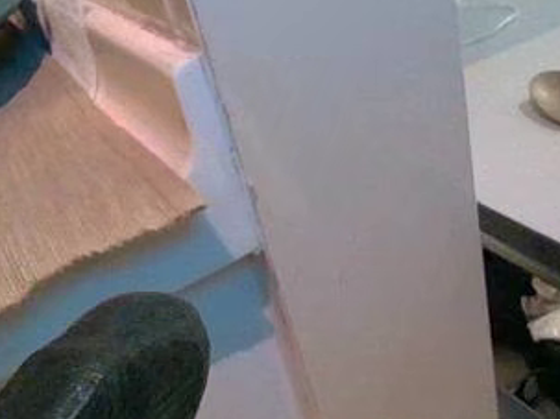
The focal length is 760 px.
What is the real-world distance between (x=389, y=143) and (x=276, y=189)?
0.045m

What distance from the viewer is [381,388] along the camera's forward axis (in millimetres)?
314

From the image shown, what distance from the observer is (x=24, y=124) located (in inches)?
12.08

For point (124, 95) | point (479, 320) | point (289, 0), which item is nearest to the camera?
point (289, 0)

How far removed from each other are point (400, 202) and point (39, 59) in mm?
189

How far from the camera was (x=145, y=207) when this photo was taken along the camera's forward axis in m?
0.224

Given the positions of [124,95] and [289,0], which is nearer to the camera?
[289,0]

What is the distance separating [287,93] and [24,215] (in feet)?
0.290

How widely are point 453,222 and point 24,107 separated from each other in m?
0.180

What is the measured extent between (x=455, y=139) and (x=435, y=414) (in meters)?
0.136

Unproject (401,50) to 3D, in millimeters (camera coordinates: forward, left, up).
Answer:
(250, -41, 52)

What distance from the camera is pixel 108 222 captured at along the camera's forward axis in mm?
223

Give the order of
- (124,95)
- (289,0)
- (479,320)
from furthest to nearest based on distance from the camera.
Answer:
(479,320)
(124,95)
(289,0)

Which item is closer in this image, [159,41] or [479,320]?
[159,41]

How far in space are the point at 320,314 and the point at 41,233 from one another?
10.5 cm

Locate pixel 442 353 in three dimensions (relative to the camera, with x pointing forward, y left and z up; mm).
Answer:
(325, -72, -64)

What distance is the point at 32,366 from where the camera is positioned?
0.075m

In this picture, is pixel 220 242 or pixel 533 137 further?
pixel 533 137

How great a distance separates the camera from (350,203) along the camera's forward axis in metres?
0.266

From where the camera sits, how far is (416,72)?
25.6 cm

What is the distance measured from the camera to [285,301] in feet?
0.887

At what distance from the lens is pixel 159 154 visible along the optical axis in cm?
24.8

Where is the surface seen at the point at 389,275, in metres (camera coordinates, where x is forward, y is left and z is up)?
(0.290, -0.043, -0.026)
